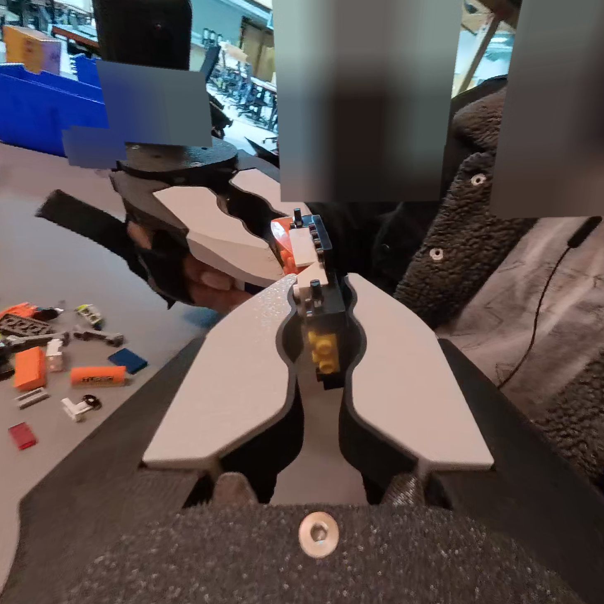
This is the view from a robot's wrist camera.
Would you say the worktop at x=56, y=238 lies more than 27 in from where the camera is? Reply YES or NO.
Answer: NO
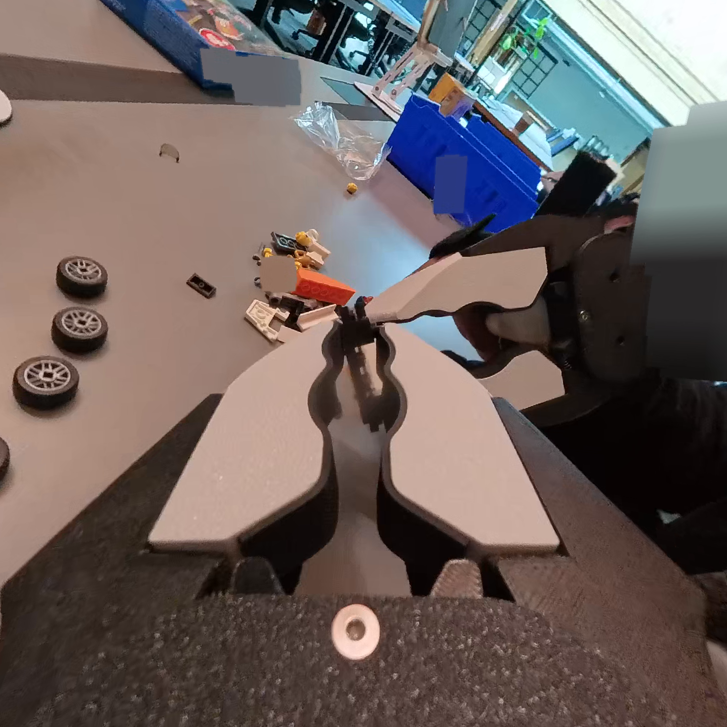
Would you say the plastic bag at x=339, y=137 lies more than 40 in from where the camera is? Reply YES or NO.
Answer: NO
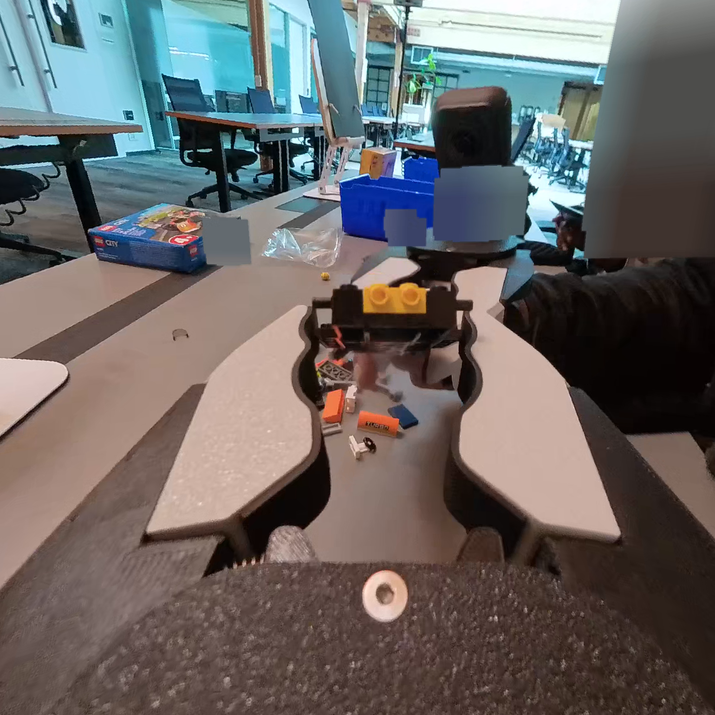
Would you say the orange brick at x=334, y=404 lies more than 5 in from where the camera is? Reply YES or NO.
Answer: YES
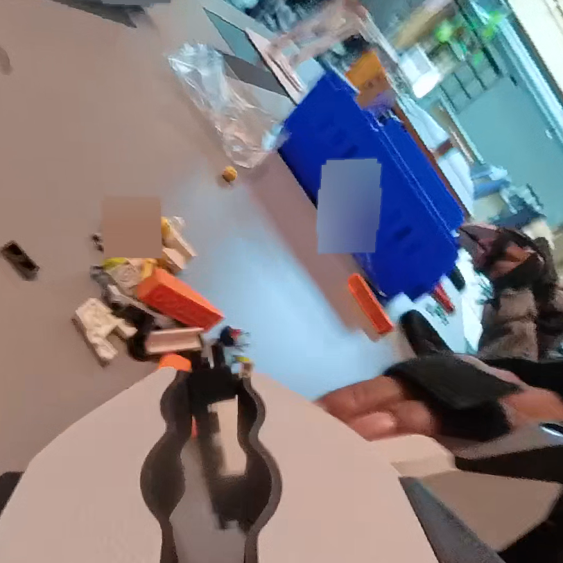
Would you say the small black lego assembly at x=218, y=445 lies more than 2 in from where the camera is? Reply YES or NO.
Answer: YES
